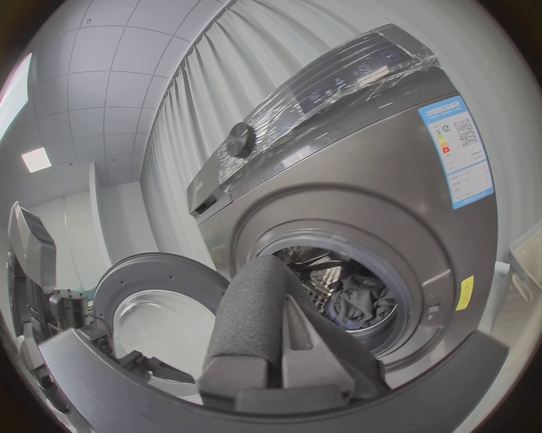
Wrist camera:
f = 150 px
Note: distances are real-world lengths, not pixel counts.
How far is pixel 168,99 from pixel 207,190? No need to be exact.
2308 millimeters

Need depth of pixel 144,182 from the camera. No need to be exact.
2758 millimeters

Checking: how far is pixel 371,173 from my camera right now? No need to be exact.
136 millimeters

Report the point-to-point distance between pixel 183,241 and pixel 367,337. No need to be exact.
2106 millimeters

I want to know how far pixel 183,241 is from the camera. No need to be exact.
1796 millimeters

